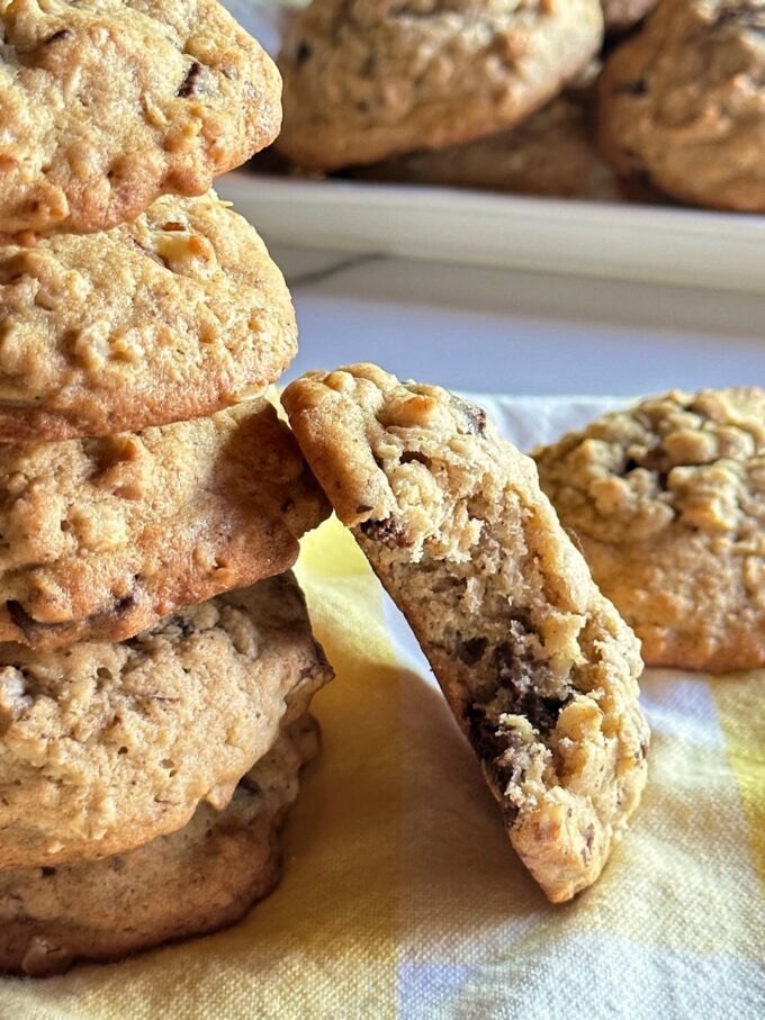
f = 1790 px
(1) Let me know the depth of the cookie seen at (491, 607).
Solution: Close to 20.8 centimeters.
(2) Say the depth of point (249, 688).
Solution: That's 20.3 centimeters.
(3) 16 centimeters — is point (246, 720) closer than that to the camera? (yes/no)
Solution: no
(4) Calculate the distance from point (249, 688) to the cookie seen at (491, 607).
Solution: I get 3.0 centimeters.
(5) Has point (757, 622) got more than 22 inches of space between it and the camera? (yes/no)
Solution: no
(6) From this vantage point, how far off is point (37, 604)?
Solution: 17.9 centimeters.
